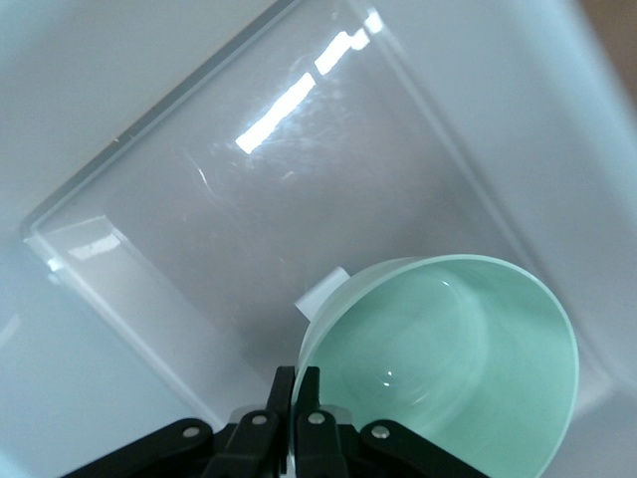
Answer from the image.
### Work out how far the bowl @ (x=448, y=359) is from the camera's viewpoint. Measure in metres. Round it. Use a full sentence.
Along the camera's viewing axis, the bowl @ (x=448, y=359) is 0.20 m out.

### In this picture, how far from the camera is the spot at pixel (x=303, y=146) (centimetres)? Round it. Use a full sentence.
Along the camera's viewing axis, the spot at pixel (x=303, y=146) is 20 cm out.

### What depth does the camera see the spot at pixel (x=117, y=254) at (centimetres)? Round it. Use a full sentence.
Looking through the camera, the spot at pixel (x=117, y=254) is about 21 cm away.

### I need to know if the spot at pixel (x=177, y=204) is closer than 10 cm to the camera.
No.

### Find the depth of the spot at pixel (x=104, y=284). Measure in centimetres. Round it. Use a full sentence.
Along the camera's viewing axis, the spot at pixel (x=104, y=284) is 22 cm out.

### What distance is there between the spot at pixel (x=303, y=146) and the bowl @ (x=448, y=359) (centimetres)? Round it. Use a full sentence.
The vector from the spot at pixel (x=303, y=146) to the bowl @ (x=448, y=359) has a length of 13 cm.

